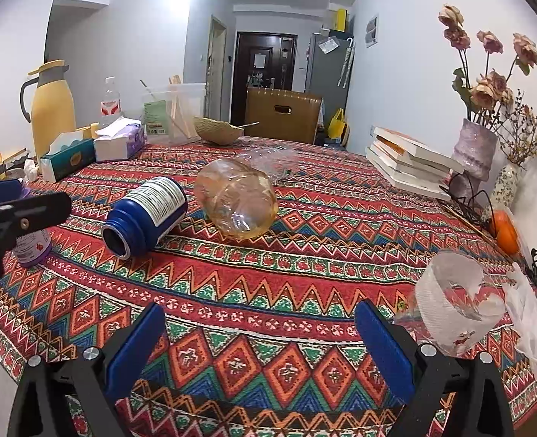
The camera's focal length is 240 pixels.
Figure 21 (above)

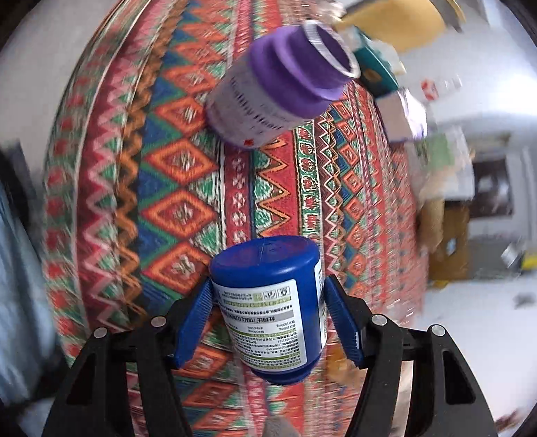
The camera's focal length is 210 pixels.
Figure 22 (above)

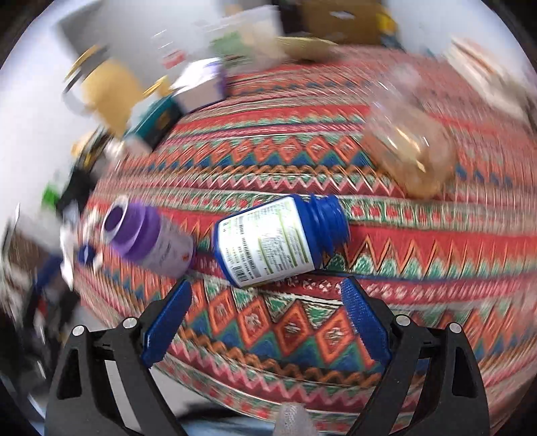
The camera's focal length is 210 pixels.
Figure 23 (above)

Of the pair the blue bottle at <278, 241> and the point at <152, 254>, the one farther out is the point at <152, 254>.
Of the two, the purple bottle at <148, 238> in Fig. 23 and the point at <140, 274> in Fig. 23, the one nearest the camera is the purple bottle at <148, 238> in Fig. 23.
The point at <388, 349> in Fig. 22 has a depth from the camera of 54 mm.
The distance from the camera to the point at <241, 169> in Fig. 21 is 256 mm.
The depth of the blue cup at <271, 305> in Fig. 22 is 92 mm.
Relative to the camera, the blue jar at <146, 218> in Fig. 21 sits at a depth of 206 mm.
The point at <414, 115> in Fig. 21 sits 1058 mm from the camera.
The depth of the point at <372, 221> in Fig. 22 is 286 mm.
